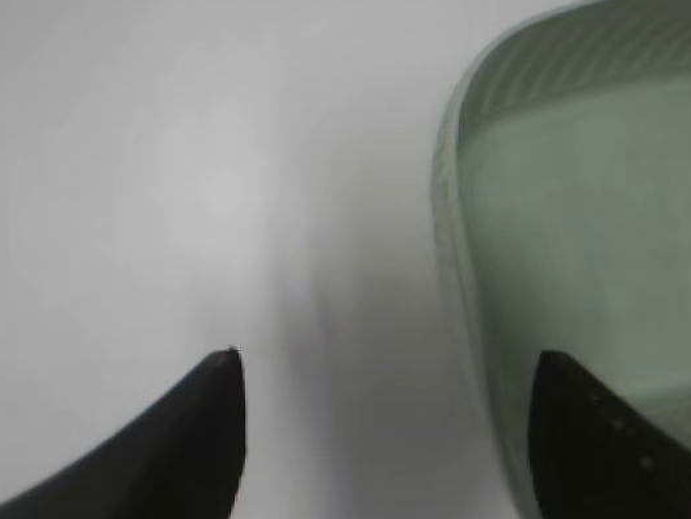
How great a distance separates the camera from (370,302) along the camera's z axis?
9.27 inches

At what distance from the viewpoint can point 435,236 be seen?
238 millimetres

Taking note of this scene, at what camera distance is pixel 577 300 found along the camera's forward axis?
0.765ft

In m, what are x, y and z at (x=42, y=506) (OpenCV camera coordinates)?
(-0.033, 0.027, 0.073)

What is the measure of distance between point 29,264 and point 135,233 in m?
0.036

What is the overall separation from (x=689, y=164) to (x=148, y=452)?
0.220 m

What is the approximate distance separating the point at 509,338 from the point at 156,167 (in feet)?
0.464

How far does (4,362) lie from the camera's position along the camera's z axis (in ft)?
0.747

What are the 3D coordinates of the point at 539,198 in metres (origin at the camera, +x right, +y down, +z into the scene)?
(0.071, -0.022, 0.231)

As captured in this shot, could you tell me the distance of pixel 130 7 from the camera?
0.741ft

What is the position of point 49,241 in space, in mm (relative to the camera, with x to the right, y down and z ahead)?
(-101, -6, 227)

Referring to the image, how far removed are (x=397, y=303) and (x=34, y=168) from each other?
134 millimetres

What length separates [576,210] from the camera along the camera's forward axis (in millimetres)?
232

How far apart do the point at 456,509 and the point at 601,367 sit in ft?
0.244

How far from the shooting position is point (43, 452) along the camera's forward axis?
0.764 ft

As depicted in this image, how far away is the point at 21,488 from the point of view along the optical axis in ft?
0.772

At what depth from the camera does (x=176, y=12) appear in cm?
22.8

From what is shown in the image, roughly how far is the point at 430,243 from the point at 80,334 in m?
0.127
